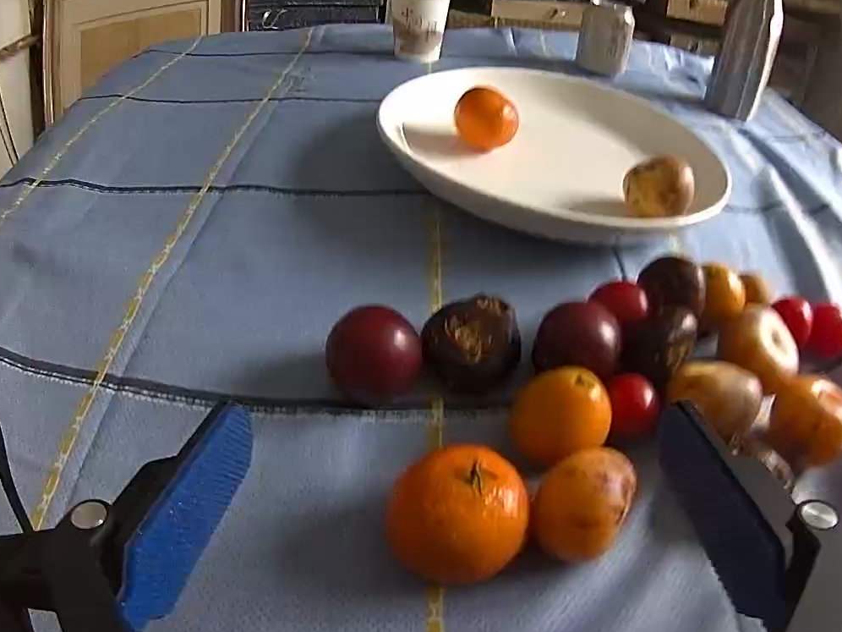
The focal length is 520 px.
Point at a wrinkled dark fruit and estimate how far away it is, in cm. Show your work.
Pixel: (472, 339)
Edges: (461, 300), (483, 392)
Span in pixels = sqrt((483 - 461)^2 + (392 - 300)^2) = 95 px
True span ≈ 4.1 cm
Depth = focal length * true span / span in pixels = 520 * 4.1 / 95 = 22.4 cm
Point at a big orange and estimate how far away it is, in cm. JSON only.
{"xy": [458, 511], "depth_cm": 13.7}
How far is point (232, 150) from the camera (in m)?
0.366
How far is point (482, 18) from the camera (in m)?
1.344
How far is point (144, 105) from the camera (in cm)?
42.2
